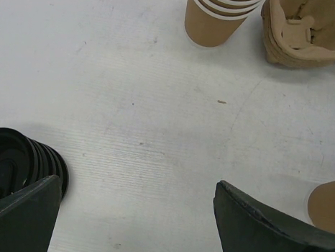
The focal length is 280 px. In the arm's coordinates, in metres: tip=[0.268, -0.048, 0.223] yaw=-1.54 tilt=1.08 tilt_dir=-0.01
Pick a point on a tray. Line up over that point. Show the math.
Tray: at (320, 23)
Where the gripper would land: (130, 198)
Offset right in the image ≈ 0.245 m
Offset up in the image ≈ 0.228 m
Image right, in the arm's axes = (cos(yaw), sin(yaw)) = (cos(-1.54), sin(-1.54)) = (0.031, -1.000)
Image up, in the arm's axes = (-sin(yaw), cos(yaw)) = (1.000, 0.031)
Move = offset right × image right + offset up × image up = 0.245 × (0.031, -1.000) + 0.228 × (1.000, 0.031) = (0.236, -0.238) m
New position = tip + move = (0.268, -0.048) + (0.236, -0.238) = (0.504, -0.286) m
Length of the move = √(0.236² + (-0.238)²) = 0.335 m
Lined up to begin with (within 0.02 m)? 0.335 ≥ 0.02, so no
